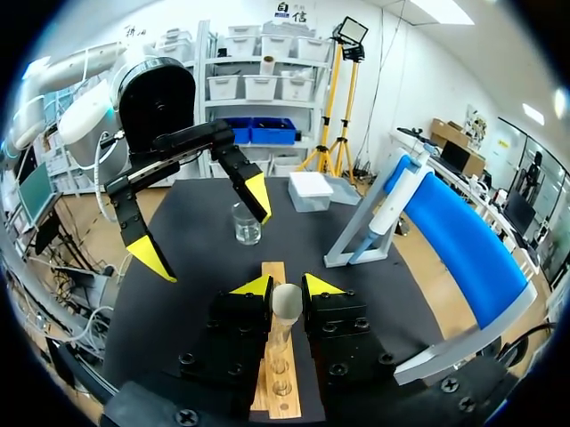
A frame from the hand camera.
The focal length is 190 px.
Distance of the pipette located at (x=392, y=200) from camera < 0.5 metres? (Y/N)

Y

Distance of the white box located at (x=311, y=189) from camera < 1.1 metres? (Y/N)

Y

Distance of point (x=441, y=128) from camera < 3.7 metres? (Y/N)

Y

